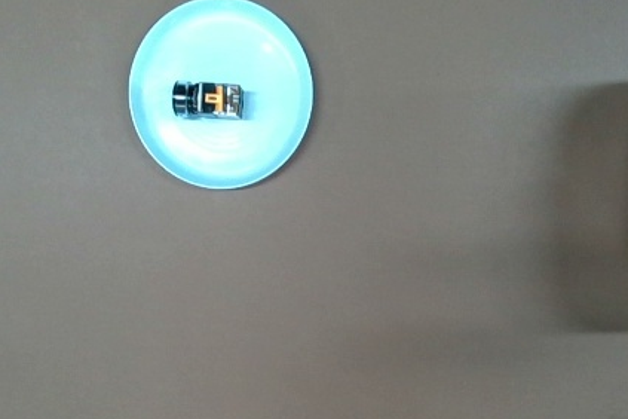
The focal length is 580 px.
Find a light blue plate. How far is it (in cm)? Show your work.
Position in the image: (218, 39)
Opposite edges: (129, 92), (312, 92)
Size in pixels = 312 − 129 = 183 px
Physical size ≈ 18.4 cm
Distance = focal length × physical size / size in pixels = 580 × 18.4 / 183 = 58.3 cm
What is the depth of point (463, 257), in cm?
61.0
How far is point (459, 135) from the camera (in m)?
0.588
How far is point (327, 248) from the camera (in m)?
0.614
